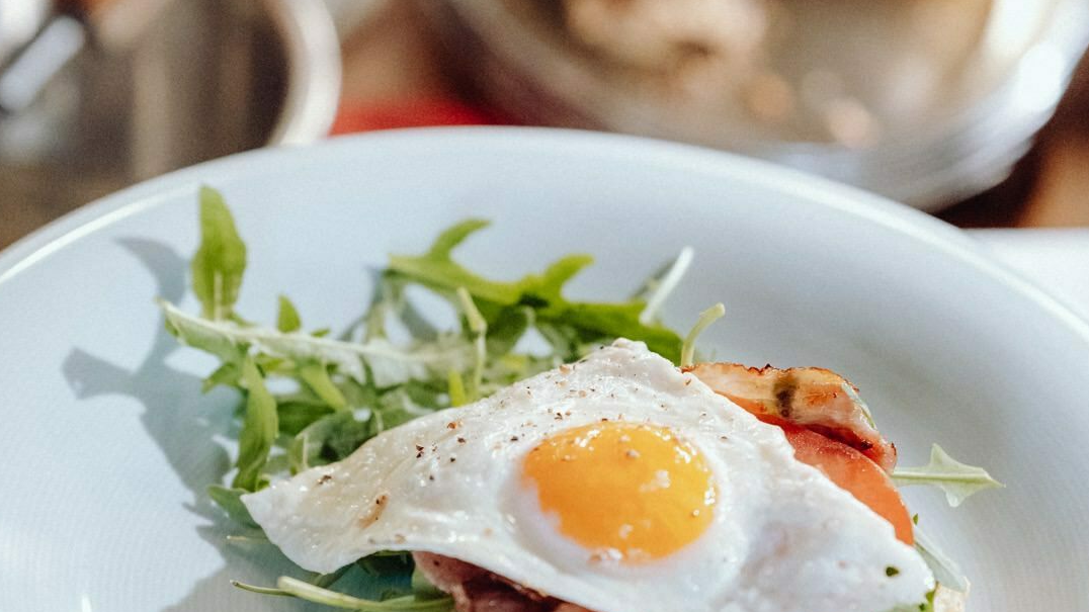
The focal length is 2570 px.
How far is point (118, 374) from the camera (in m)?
0.49
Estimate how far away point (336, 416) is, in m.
0.51
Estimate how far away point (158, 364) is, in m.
0.49
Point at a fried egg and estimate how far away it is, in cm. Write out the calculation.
Location: (610, 505)
Edge pixels: (244, 499), (920, 557)
Span in the image = √((920 − 244)² + (557 − 499)²) = 678 px
Actual span ≈ 12.0 cm
Distance from the camera = focal length × actual span / span in the image = 2570 × 12.0 / 678 = 45.5 cm
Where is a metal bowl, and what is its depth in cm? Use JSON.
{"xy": [828, 23], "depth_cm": 93.3}
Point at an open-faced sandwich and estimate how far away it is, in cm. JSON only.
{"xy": [584, 511], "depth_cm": 45.2}
